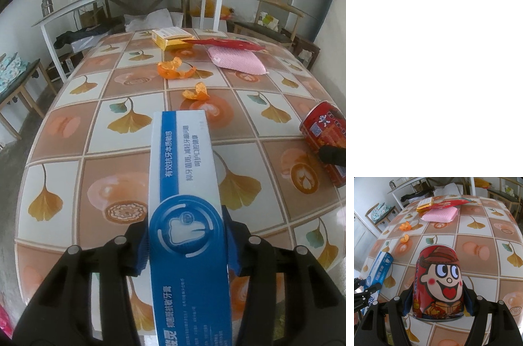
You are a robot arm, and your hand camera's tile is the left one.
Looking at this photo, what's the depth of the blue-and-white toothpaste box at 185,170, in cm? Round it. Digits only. 11
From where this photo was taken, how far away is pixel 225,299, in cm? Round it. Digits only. 7
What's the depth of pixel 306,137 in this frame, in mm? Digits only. 145
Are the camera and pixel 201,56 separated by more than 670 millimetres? no
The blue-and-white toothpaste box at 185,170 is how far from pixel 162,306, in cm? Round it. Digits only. 9
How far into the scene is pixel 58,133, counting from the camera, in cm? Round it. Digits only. 18
